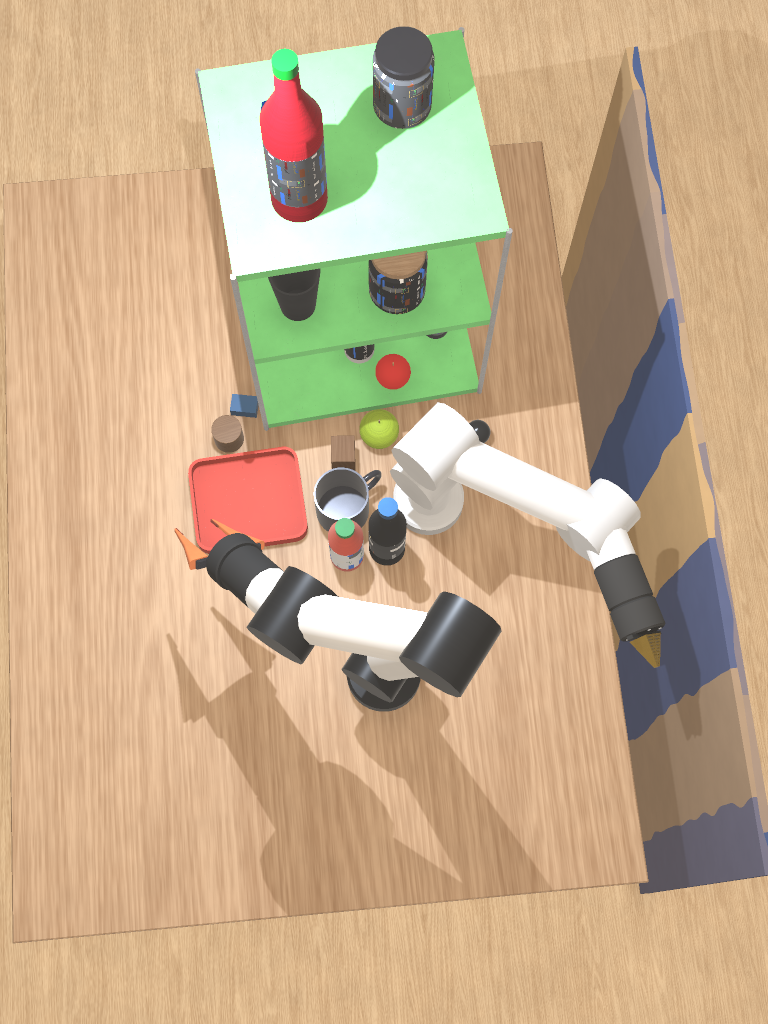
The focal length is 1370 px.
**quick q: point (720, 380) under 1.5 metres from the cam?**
No

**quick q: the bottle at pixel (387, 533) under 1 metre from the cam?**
No

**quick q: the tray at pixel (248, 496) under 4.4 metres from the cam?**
Yes

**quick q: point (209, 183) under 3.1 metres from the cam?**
Yes

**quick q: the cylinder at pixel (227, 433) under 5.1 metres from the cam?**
Yes

